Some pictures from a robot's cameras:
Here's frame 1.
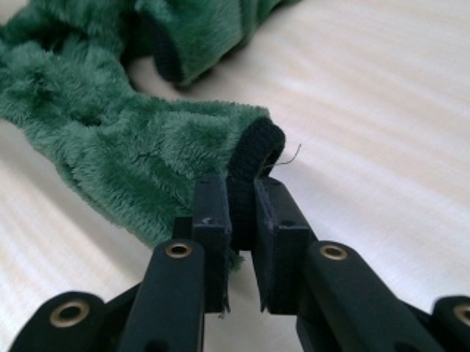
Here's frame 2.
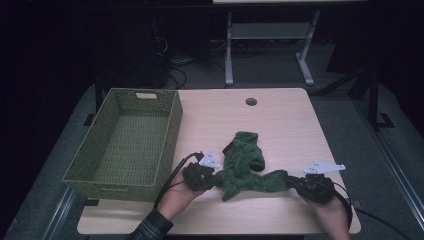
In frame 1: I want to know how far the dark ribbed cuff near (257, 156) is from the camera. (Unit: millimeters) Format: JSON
{"result_mm": 96}
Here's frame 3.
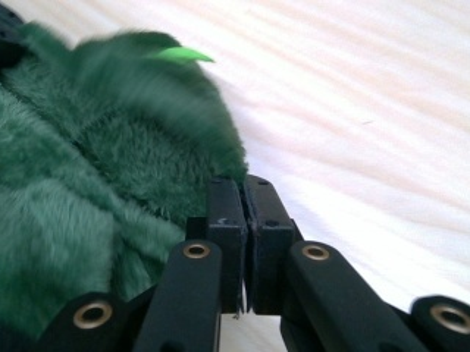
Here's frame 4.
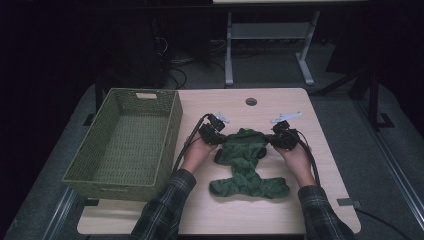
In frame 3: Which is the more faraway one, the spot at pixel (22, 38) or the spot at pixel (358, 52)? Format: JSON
{"result": "spot at pixel (358, 52)"}
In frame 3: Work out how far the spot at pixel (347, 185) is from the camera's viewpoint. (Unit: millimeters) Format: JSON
{"result_mm": 156}
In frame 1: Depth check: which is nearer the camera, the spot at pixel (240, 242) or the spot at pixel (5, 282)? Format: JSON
{"result": "spot at pixel (240, 242)"}
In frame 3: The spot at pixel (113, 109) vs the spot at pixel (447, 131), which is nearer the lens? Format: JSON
{"result": "spot at pixel (113, 109)"}
